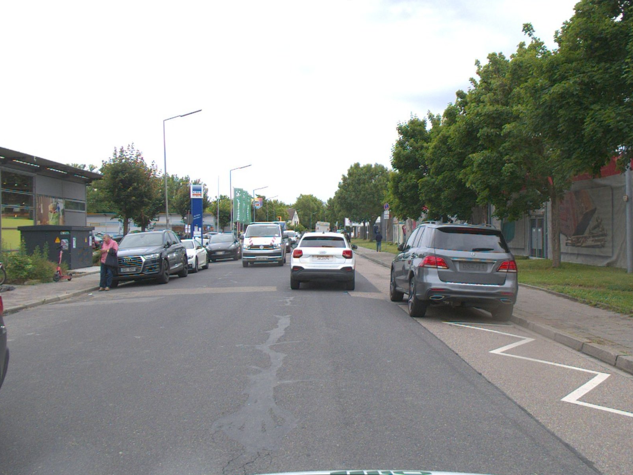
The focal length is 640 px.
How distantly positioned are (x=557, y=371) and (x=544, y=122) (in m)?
10.7

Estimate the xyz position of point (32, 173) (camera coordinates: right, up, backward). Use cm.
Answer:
(-1425, 305, -3279)

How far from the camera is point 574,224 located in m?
27.0

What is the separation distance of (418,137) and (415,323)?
3256 cm

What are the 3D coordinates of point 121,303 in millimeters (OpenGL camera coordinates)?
(-4468, -1449, -14875)

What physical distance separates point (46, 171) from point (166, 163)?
24.9ft

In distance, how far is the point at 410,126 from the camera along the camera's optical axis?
142ft

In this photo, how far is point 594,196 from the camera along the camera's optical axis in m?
25.0

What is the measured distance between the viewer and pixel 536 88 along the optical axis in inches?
651

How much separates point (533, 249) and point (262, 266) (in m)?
13.8

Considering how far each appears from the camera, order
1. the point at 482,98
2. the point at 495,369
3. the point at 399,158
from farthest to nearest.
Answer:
the point at 399,158 → the point at 482,98 → the point at 495,369

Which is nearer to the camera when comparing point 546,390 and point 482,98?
point 546,390

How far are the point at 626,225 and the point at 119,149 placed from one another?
91.1 feet

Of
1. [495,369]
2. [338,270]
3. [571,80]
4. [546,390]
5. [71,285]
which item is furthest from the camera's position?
[71,285]

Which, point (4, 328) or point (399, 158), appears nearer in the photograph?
point (4, 328)

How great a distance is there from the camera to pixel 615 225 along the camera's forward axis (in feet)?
76.4

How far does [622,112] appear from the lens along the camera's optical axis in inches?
545

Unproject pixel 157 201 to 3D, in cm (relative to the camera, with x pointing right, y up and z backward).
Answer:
(-1167, 253, -4755)

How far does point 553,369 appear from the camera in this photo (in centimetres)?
747

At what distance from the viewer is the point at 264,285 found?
19.0 meters

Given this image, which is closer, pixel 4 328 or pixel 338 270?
pixel 4 328

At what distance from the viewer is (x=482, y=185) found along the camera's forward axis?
23.3 m

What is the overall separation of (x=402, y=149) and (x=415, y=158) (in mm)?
1048
